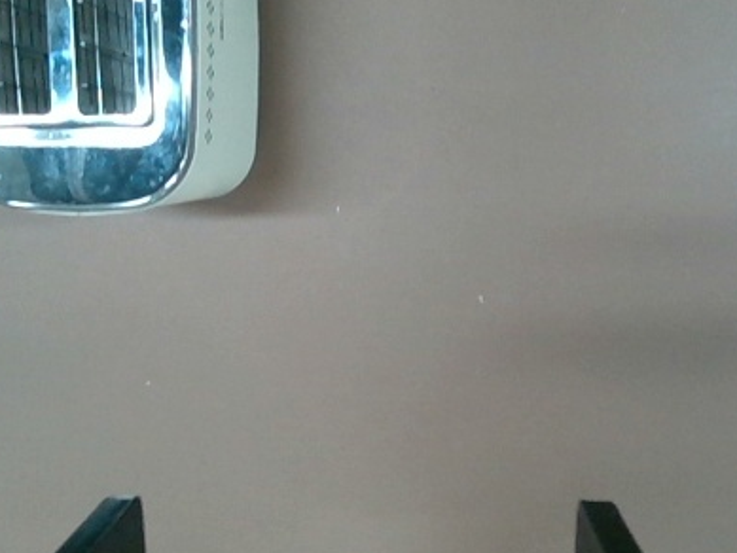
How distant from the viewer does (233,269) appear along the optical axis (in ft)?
2.06

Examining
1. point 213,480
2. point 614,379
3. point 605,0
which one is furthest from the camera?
point 213,480

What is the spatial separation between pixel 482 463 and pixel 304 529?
0.17m

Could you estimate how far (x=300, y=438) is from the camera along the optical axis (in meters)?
0.65

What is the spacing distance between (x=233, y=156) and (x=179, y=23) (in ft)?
0.41

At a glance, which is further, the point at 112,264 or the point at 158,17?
the point at 112,264

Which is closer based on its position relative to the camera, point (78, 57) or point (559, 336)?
point (78, 57)

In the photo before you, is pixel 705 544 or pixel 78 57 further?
pixel 705 544

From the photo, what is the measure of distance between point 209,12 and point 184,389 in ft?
1.08

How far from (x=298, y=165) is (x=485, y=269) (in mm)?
177

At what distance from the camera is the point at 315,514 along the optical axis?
0.66 m

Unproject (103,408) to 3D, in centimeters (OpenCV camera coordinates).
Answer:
(-23.3, 11.6, 65.9)

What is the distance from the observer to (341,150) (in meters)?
0.60

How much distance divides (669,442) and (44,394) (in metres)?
0.55

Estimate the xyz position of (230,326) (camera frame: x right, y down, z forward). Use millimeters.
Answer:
(-118, 43, 636)

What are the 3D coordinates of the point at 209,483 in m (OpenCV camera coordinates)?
(-0.141, 0.184, 0.660)

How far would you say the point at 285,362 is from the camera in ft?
2.09

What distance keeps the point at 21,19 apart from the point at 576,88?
0.40 m

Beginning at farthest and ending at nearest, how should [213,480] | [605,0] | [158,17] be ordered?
[213,480]
[605,0]
[158,17]

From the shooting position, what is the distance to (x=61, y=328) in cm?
65.0

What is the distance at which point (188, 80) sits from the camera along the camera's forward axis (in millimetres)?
445

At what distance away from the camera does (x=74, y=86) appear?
1.482 feet

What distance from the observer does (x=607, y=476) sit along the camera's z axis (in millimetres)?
626
